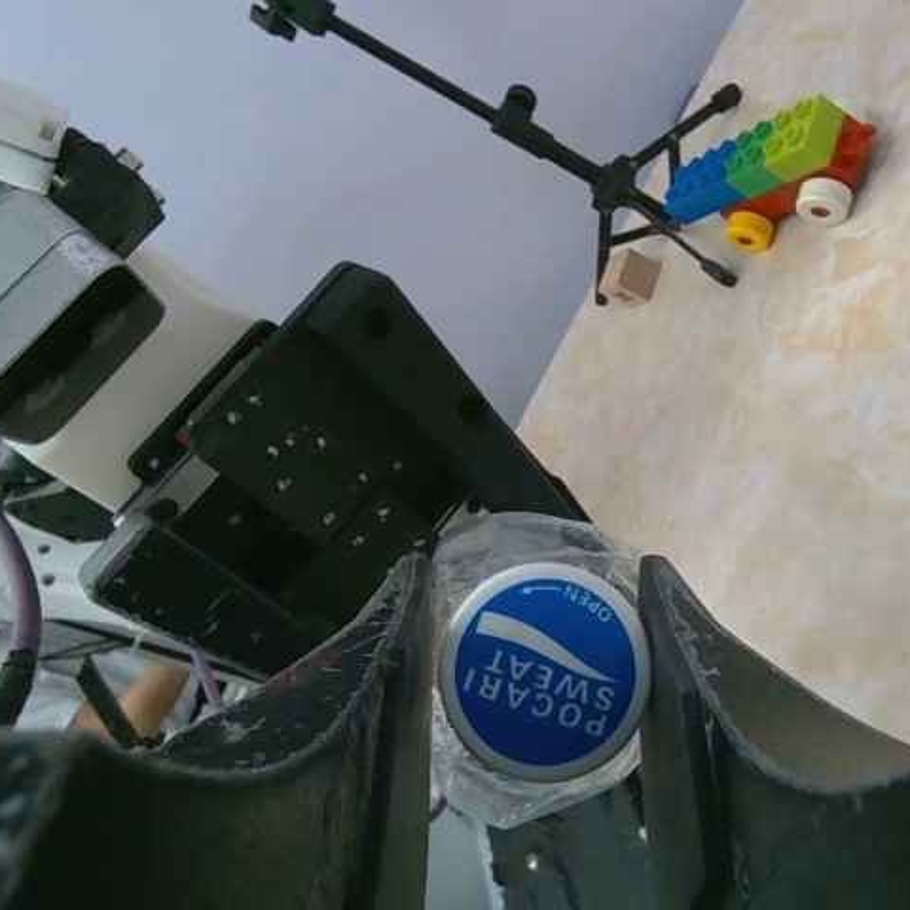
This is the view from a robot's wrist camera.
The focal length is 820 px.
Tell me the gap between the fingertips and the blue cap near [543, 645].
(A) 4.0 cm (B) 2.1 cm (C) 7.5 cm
A
